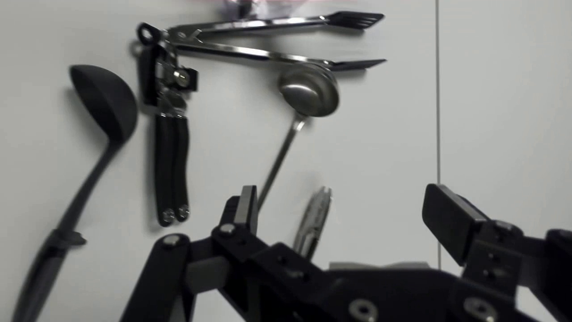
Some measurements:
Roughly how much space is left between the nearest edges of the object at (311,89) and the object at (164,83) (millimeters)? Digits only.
105
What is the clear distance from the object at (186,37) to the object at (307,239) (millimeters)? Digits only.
178
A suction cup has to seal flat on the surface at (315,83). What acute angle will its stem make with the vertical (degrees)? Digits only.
63
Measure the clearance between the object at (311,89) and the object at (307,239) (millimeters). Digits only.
63
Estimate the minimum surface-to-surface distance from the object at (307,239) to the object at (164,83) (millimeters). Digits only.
167
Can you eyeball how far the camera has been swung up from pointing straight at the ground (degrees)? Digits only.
24
